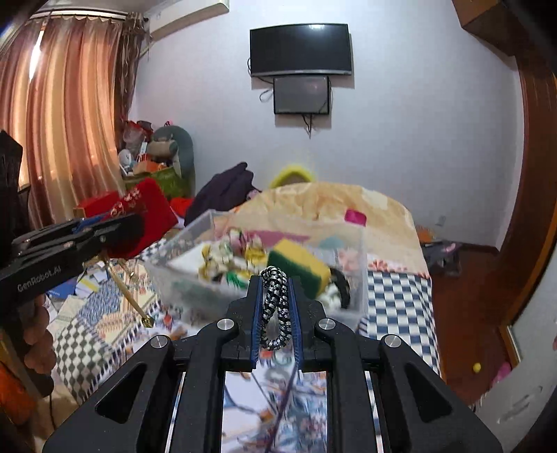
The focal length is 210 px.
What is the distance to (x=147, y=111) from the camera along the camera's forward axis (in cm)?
165.5

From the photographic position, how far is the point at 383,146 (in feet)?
4.34

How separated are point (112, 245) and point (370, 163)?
161.5cm

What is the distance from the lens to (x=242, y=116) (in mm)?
1506

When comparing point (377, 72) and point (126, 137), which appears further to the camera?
point (126, 137)

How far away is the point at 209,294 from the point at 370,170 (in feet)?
5.07

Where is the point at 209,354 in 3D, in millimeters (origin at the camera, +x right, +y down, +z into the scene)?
(-21, 41, 61)

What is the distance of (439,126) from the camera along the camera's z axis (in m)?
1.09

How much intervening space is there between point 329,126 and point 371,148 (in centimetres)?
34.5

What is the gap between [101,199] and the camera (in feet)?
2.94

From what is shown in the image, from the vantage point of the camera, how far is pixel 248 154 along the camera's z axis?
1638 mm

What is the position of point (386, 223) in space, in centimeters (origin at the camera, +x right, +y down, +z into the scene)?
(42.5, -2.9, 72.1)

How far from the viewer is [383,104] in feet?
3.86

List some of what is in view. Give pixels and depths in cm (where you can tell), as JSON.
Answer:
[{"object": "patterned cloth", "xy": [397, 307], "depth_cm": 24.3}, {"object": "pouch", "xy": [146, 212], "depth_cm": 15.1}, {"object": "bin", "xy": [352, 307]}, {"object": "beige blanket", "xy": [331, 206], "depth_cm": 79.6}, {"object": "black-and-white braided cord", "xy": [274, 307]}, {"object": "yellow-green sponge", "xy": [299, 261], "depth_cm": 20.8}]

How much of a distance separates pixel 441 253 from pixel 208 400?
156.3cm

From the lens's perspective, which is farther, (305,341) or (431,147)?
(431,147)

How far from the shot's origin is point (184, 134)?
160.4 centimetres

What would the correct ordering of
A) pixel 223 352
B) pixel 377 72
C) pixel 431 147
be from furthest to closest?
pixel 431 147 > pixel 377 72 > pixel 223 352
